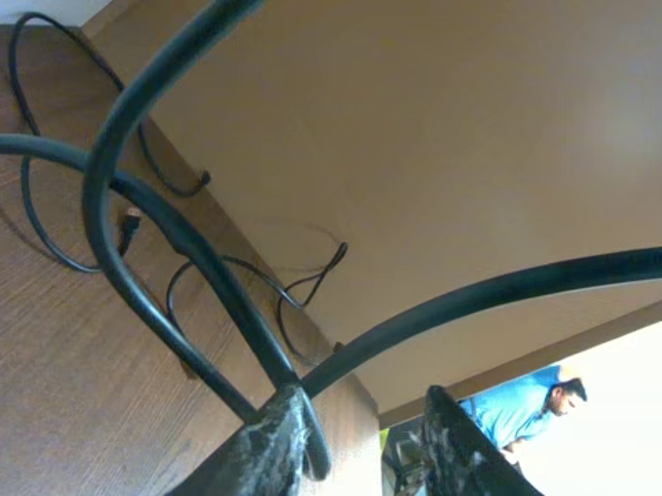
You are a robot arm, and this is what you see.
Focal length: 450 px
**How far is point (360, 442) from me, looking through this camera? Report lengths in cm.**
74.2 cm

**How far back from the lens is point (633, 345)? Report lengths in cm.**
239.8 cm

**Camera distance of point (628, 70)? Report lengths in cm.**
59.0 cm

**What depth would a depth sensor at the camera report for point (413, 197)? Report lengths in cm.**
71.1 cm

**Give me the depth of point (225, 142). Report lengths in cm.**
71.1 cm

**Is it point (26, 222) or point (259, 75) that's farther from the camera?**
Point (259, 75)

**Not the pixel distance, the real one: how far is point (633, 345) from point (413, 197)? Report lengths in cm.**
241.2 cm

